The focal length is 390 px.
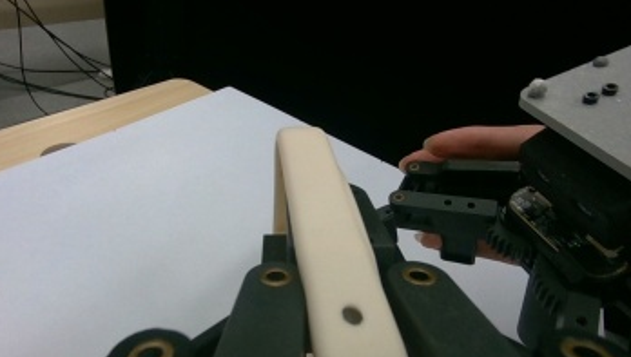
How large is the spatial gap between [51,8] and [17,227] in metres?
1.507

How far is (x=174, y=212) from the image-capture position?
0.346 metres

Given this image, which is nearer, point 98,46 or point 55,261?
point 55,261

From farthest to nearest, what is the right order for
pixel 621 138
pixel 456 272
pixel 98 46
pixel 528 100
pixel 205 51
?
pixel 98 46
pixel 205 51
pixel 456 272
pixel 528 100
pixel 621 138

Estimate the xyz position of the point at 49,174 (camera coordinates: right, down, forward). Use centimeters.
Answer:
(-24.5, -0.3, 34.5)

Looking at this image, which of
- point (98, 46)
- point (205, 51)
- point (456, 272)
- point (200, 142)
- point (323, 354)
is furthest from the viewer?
point (98, 46)

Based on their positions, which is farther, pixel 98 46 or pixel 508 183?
pixel 98 46

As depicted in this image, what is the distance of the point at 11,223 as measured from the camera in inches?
11.49

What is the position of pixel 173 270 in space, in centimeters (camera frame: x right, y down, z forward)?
(-11.0, 7.2, 29.5)

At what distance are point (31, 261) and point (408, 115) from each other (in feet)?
2.876

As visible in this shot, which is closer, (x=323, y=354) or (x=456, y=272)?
(x=323, y=354)

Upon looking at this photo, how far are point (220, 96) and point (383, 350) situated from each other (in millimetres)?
517

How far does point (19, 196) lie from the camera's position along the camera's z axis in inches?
12.41

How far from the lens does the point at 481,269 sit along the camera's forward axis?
0.382 meters

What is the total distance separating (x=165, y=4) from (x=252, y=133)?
0.974m

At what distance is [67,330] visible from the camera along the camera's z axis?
23.8 centimetres

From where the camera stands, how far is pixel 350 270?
0.074 metres

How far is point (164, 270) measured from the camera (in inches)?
11.54

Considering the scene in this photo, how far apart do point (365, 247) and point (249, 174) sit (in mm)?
345

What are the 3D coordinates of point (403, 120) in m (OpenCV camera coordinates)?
(0.220, -0.146, 1.012)

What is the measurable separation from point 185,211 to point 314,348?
1.021 feet

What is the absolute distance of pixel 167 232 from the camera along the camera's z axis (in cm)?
32.4

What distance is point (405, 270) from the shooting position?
7.6cm
